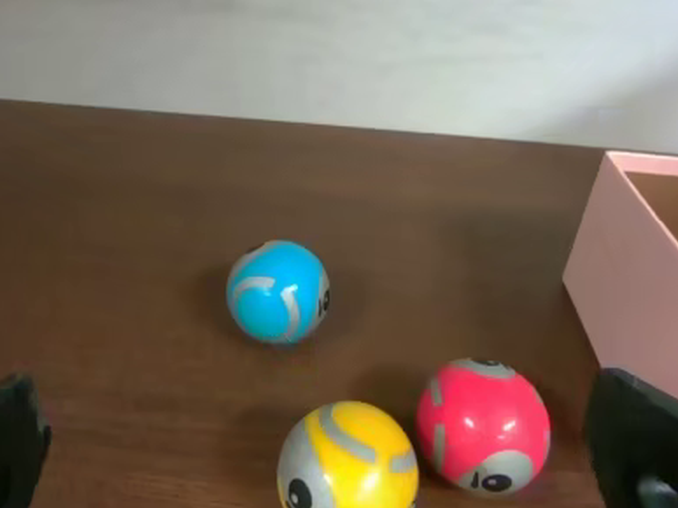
[request] How far past the fingertips, in the pointing direction, is the yellow ball? Measure in m.
[reply] 0.079
[request] vertical gripper-frame offset to the yellow ball? Measure in m.
[reply] down by 0.118
[request] Where does the yellow ball sit, left or right, with respect to the gripper?
[reply] right
